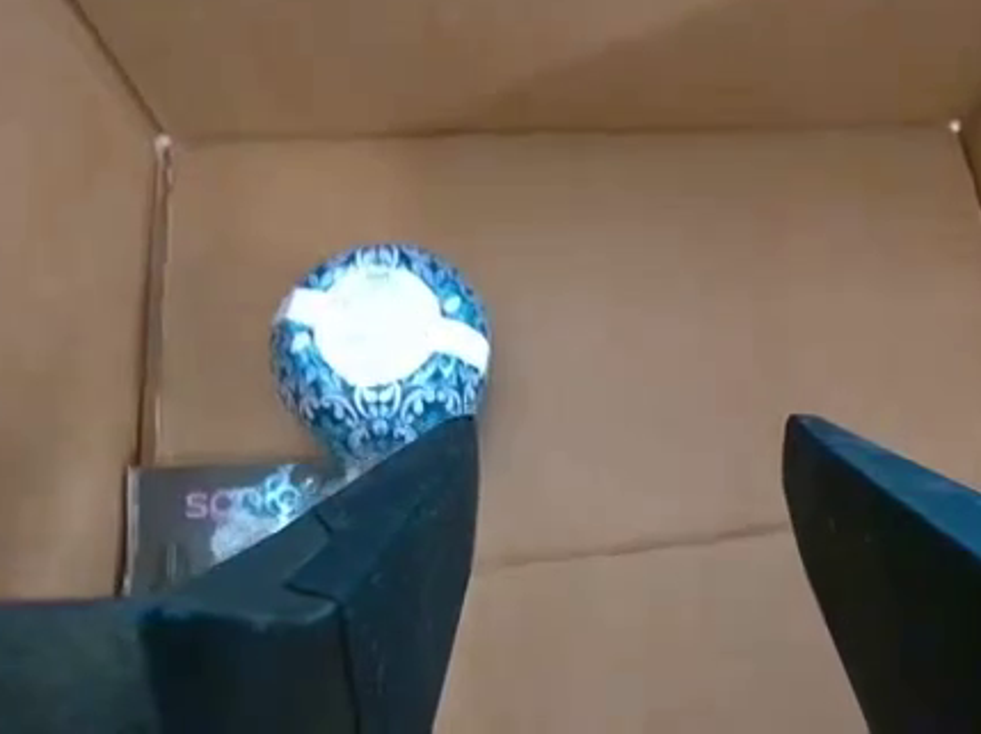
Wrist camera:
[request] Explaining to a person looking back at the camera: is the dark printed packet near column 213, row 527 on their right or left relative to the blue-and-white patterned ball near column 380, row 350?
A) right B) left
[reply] A)
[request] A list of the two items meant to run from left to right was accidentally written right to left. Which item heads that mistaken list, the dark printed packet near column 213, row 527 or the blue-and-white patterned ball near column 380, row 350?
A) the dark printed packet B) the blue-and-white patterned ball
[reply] B)
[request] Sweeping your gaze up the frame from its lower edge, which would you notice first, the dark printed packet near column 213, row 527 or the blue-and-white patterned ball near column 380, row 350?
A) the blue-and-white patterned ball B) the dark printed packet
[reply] B)
